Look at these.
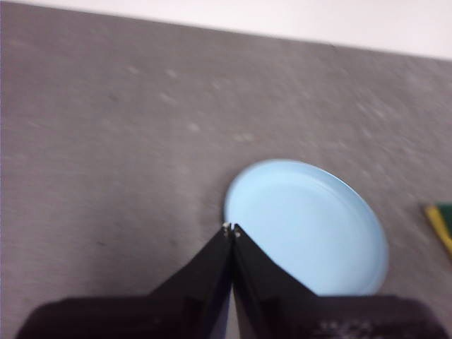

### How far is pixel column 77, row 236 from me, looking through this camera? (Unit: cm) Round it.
33

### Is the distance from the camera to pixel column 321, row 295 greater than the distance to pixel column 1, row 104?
no

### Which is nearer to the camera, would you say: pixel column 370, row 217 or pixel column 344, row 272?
pixel column 344, row 272

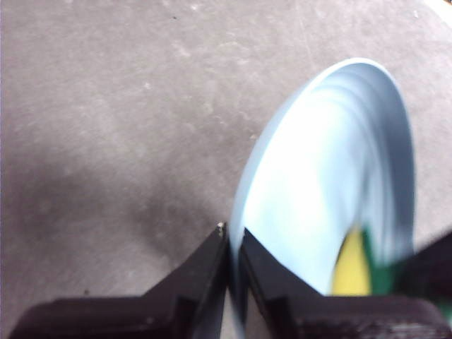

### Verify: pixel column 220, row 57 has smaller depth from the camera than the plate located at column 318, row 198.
no

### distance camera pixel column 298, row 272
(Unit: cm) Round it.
17

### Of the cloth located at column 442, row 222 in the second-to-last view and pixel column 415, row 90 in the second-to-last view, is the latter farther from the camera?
yes

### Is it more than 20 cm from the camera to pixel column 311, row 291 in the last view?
no

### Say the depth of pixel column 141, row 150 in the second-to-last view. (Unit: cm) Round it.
43

